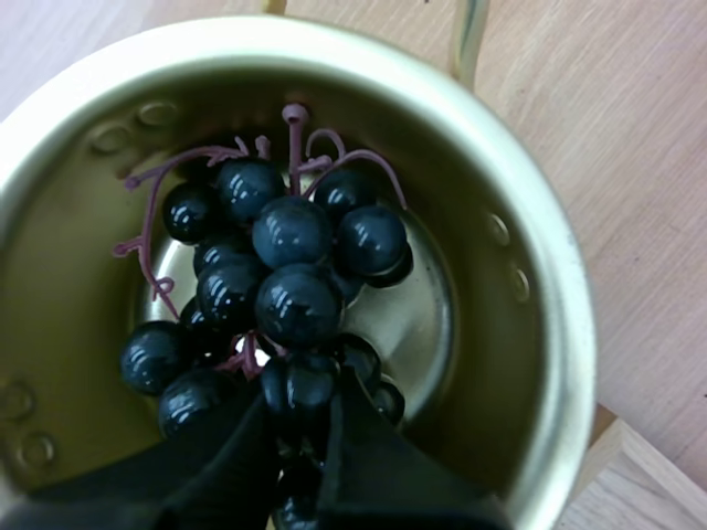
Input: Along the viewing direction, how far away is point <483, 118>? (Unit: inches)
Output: 3.8 inches
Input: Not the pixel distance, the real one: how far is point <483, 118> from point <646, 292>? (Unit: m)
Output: 0.117 metres
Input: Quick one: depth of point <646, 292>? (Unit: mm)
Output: 165 millimetres
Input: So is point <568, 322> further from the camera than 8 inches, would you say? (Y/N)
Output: N
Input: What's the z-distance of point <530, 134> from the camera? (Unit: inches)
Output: 6.6 inches
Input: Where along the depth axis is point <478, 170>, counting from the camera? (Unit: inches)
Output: 3.9 inches
